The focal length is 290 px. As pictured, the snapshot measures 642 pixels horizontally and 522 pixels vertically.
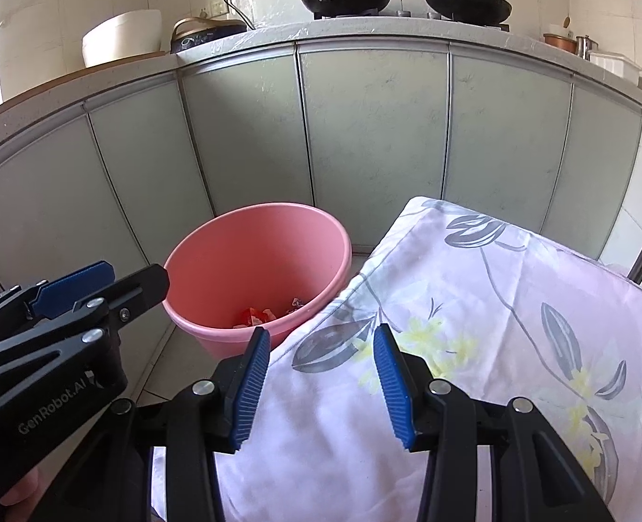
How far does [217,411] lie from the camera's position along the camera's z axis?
0.232 feet

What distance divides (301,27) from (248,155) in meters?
0.421

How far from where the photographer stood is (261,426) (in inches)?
6.88

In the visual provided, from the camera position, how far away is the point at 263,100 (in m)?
0.704

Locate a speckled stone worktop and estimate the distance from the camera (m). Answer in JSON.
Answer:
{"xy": [367, 30], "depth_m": 0.526}

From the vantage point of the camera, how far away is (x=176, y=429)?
5.7 cm

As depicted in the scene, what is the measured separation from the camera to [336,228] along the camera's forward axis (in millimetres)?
336

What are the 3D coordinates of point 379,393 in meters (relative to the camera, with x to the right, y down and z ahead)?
(0.043, 0.098, 0.194)

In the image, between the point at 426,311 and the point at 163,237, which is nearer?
the point at 426,311

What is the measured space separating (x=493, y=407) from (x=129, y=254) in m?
0.757

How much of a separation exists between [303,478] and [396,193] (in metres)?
0.795

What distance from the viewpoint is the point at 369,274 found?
0.906 feet

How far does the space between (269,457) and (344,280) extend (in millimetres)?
172

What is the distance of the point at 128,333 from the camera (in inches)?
24.32

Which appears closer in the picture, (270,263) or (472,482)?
(472,482)

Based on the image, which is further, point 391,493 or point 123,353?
point 123,353

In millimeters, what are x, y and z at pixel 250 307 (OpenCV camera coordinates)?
(-117, 78, 466)

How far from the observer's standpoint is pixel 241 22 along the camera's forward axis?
0.738 m
